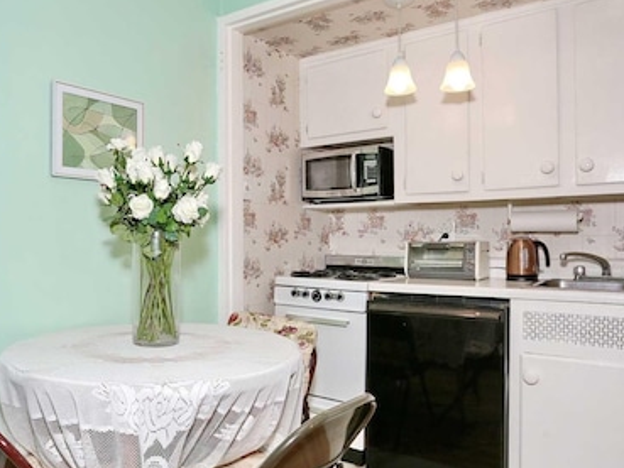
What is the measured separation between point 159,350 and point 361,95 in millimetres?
2207

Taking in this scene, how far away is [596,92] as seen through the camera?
269cm

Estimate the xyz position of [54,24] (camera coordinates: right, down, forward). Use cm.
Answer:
(-98, -80, 195)

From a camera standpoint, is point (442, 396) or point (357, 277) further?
point (357, 277)

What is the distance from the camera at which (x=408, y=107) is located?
3139mm

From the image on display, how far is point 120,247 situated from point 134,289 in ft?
2.04

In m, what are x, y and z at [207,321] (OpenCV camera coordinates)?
(-0.53, 0.44, 2.63)

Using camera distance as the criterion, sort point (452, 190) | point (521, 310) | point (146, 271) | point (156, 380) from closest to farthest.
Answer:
1. point (156, 380)
2. point (146, 271)
3. point (521, 310)
4. point (452, 190)

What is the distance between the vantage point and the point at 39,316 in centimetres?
187

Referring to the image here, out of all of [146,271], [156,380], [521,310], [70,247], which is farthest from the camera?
[521,310]

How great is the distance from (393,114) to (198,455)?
235 cm

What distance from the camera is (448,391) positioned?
2.55 m

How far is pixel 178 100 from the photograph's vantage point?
8.22 feet

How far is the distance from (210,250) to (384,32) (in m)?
1.59

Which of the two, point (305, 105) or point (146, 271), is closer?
point (146, 271)

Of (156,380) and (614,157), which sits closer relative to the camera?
(156,380)

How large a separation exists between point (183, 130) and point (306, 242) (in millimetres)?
1312

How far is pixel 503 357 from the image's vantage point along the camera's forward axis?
2469mm

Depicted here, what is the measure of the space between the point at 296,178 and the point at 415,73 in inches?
37.0

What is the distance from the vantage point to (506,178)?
2.89 meters

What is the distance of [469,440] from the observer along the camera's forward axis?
2514mm

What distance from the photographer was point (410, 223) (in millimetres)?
3480

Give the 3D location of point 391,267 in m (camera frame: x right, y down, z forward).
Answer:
(0.48, 0.22, 3.47)
